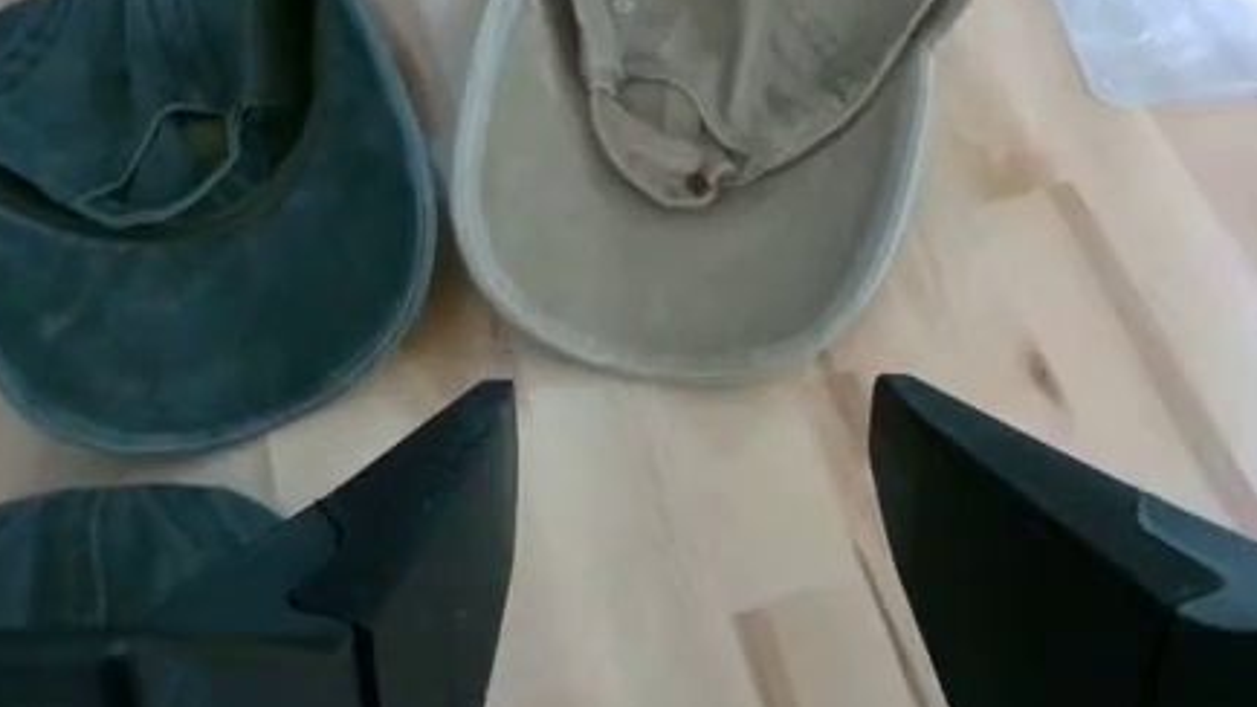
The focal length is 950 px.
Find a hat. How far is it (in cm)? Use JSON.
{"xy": [690, 131], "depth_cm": 37.0}
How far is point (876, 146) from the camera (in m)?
0.334
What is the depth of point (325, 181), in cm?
34.0
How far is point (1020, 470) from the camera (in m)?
0.081
